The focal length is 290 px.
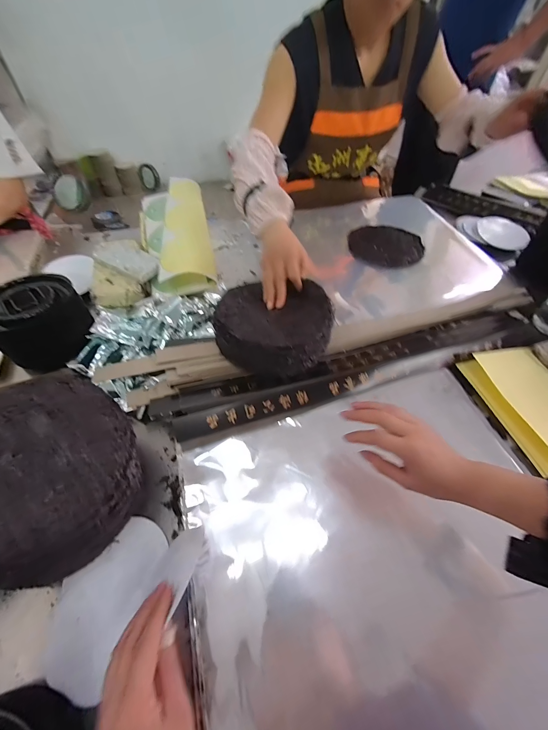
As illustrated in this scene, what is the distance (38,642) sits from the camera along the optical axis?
13.08 inches

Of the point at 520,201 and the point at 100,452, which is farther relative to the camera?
the point at 520,201

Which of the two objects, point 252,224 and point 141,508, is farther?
point 252,224

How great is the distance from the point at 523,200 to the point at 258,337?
107.0cm

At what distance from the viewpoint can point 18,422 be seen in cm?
33.5

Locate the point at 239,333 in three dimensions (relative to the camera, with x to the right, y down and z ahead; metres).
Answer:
(-0.055, -0.051, 0.461)

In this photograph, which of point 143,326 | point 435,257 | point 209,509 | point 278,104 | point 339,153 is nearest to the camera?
point 209,509

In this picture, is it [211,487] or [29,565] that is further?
[211,487]

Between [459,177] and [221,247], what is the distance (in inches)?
66.23

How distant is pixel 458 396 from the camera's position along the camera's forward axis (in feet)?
1.71

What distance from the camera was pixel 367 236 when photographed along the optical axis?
811 millimetres

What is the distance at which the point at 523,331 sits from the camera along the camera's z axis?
2.121ft

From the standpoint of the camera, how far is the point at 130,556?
0.37 metres

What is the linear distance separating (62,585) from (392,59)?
1.19 m

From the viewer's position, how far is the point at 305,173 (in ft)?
2.92

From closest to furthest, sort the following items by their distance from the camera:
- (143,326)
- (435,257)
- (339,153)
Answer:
(143,326) → (339,153) → (435,257)

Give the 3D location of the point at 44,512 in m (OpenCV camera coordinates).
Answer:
(-0.226, 0.145, 0.283)

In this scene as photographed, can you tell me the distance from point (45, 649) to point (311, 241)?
1.13 m

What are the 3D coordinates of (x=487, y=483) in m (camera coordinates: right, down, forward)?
(0.217, 0.120, 0.292)

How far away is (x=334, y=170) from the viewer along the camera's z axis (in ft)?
2.77

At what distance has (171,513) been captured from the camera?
0.41m

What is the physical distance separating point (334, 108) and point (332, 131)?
0.152 ft

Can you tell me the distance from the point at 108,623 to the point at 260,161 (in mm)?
798
